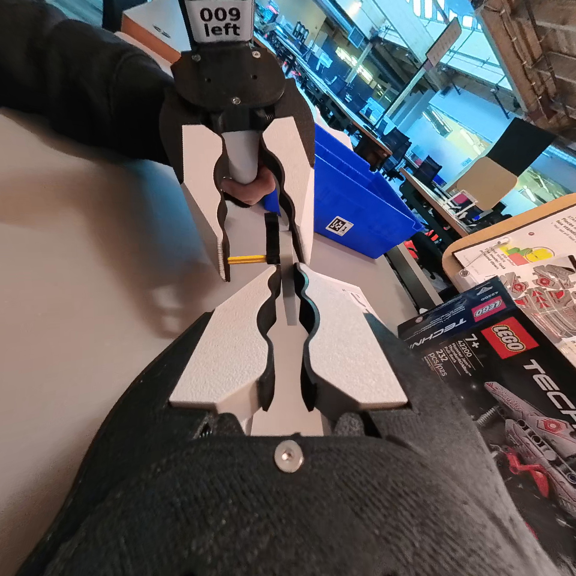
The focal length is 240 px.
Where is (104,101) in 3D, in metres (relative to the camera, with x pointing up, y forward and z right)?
(0.160, 0.207, -0.157)

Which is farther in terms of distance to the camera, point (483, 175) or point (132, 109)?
point (483, 175)

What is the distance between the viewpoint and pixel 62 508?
0.10m

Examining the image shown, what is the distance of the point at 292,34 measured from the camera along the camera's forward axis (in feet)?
16.16

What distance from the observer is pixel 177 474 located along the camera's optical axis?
0.154 feet

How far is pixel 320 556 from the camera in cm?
3.8

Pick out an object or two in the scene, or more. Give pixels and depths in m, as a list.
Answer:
- yellow axle (246, 259): 0.145 m
- printed sheet (529, 249): 0.358 m
- black connector (271, 238): 0.146 m

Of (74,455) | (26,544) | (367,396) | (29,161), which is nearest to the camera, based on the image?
(367,396)

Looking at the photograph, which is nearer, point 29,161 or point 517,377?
point 29,161

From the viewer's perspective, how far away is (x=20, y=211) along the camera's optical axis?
16.5 cm

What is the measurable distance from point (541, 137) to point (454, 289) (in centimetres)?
136.5

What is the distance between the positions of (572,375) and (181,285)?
324mm

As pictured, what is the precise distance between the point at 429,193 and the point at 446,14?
490.2 cm

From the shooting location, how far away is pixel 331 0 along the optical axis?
4836 millimetres

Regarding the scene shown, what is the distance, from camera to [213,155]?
153 millimetres

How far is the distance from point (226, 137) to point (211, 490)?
0.686 feet

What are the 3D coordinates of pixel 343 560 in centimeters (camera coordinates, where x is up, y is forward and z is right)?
(-4.3, 3.8, 0.9)

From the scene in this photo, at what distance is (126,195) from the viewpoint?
0.23 meters
